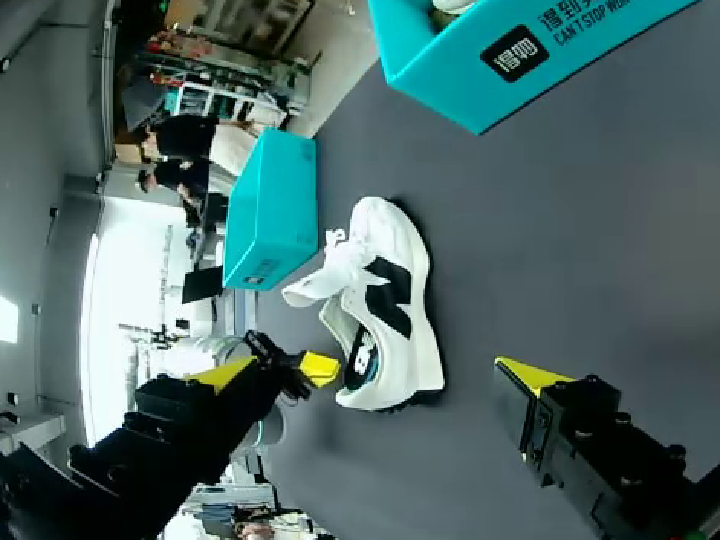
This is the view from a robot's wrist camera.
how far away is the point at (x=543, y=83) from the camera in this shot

Roughly 0.25 meters.

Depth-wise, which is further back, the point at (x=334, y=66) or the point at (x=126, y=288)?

The point at (x=126, y=288).

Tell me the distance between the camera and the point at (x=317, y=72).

Roughly 3.04 meters.

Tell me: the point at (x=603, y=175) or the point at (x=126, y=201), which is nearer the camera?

The point at (x=603, y=175).

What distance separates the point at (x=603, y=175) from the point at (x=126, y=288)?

Roughly 4.93 meters.

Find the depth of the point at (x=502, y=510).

Roughly 0.26 meters.

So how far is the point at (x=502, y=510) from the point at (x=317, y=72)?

Roughly 3.75 meters.

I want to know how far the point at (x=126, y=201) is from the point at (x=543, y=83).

Roughly 5.41 meters.

